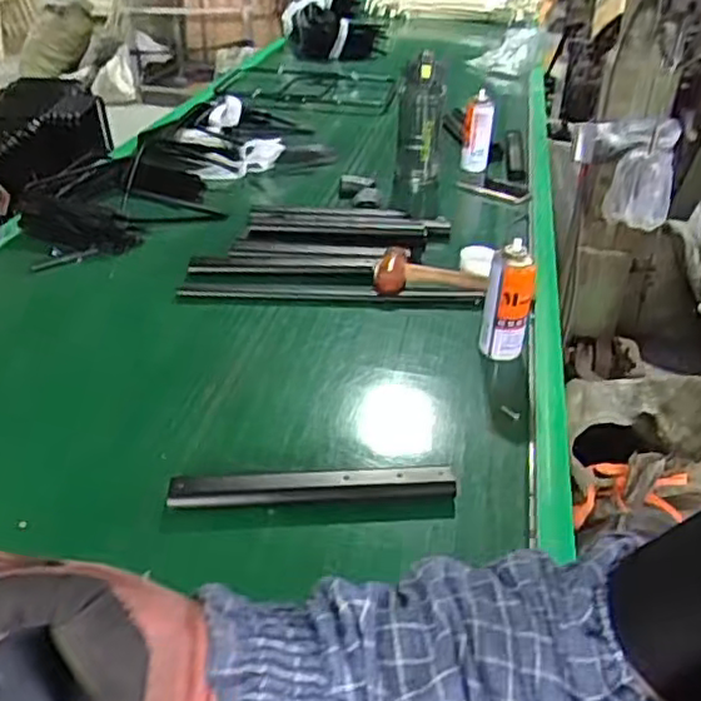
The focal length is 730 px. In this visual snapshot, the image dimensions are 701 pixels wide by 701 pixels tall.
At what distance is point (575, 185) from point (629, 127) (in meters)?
0.25

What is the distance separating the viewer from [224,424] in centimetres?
97.8

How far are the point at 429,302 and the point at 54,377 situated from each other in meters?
0.66

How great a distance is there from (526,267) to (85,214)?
84.4 centimetres

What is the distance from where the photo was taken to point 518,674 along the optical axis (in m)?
0.36

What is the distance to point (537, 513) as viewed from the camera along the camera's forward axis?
2.746 ft

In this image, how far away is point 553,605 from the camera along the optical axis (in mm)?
392

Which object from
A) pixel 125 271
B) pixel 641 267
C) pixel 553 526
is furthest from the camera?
pixel 641 267

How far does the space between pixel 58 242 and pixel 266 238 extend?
0.39 m

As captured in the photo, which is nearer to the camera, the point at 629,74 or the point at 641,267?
the point at 629,74

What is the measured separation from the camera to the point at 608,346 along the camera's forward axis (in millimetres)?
2212

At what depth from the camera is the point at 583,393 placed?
1170 millimetres

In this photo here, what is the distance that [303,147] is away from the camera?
5.958ft

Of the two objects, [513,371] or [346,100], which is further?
[346,100]

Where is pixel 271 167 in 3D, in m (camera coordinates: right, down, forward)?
(-0.187, -0.430, 1.725)

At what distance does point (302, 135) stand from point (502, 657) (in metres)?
1.71

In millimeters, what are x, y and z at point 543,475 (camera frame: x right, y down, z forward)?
(236, 152, 896)

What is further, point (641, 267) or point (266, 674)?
point (641, 267)

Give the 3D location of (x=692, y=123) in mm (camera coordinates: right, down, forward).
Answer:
(917, -609, 1968)

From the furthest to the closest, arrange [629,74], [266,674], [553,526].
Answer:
[629,74] → [553,526] → [266,674]

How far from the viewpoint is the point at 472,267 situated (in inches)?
50.81

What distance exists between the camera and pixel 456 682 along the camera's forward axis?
1.134 ft

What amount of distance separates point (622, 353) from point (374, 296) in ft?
4.19
